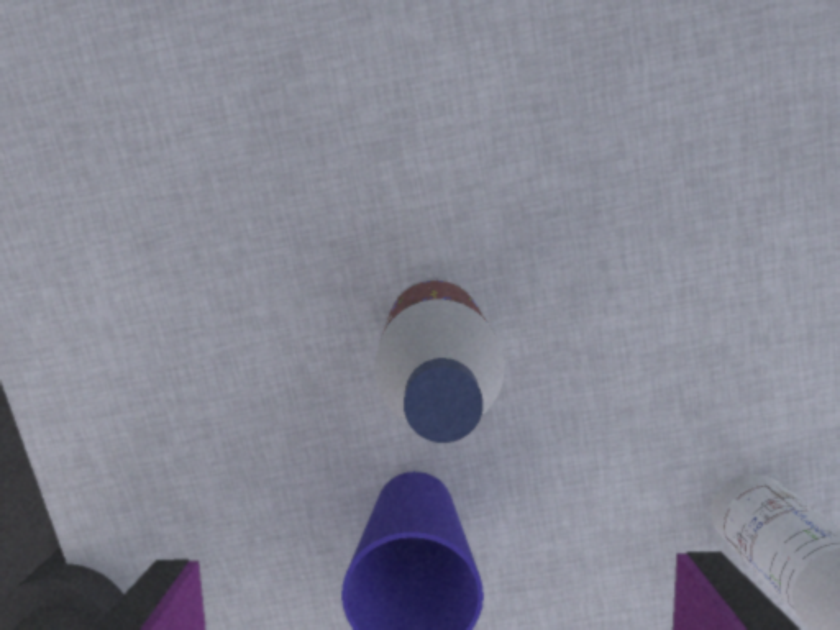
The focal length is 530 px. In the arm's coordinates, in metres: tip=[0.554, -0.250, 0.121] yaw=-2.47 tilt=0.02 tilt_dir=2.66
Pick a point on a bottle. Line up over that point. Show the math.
Bottle: at (440, 381)
Going straight down, the gripper lands at: (429, 410)
Error right in the image: about 0.004 m
Error up in the image: about 0.011 m
Image right, in the arm's axes = (cos(yaw), sin(yaw)) = (cos(-2.47), sin(-2.47)) = (-0.783, -0.622)
Image up, in the arm's axes = (-sin(yaw), cos(yaw)) = (0.622, -0.783)
Move = error right * image right + error up * image up = 0.004 * (-0.783, -0.622) + 0.011 * (0.622, -0.783) = (0.004, -0.011) m
Goal = tip + move = (0.554, -0.250) + (0.004, -0.011) = (0.558, -0.261) m
Distance to move = sqrt(0.004^2 + (-0.011)^2) = 0.012 m
Lined up before moving (within 0.02 m)? 0.012 < 0.02, so yes
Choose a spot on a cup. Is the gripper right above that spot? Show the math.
Cup: at (412, 566)
Going straight down, the gripper lands at: (429, 410)
Error right in the image: about -0.014 m
Error up in the image: about -0.159 m
Image right, in the arm's axes = (cos(yaw), sin(yaw)) = (cos(-2.47), sin(-2.47)) = (-0.783, -0.622)
Image up, in the arm's axes = (-sin(yaw), cos(yaw)) = (0.622, -0.783)
Move = error right * image right + error up * image up = -0.014 * (-0.783, -0.622) + (-0.159) * (0.622, -0.783) = (-0.088, 0.133) m
Goal = tip + move = (0.554, -0.250) + (-0.088, 0.133) = (0.466, -0.117) m
Distance to move = sqrt((-0.088)^2 + 0.133^2) = 0.159 m
Lined up (within 0.02 m)? 0.159 >= 0.02, so no
